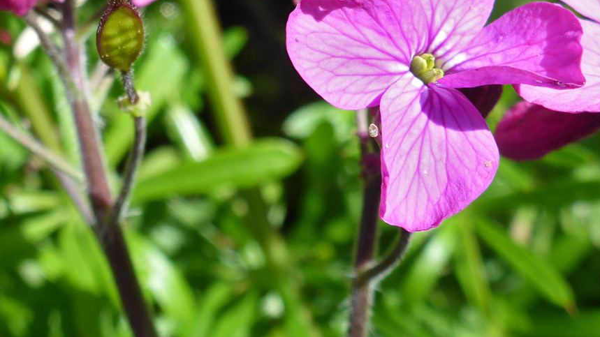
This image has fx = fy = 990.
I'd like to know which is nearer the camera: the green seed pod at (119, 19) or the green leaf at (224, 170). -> The green seed pod sits closer.
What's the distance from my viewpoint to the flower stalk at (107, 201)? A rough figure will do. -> I'd estimate 4 in.
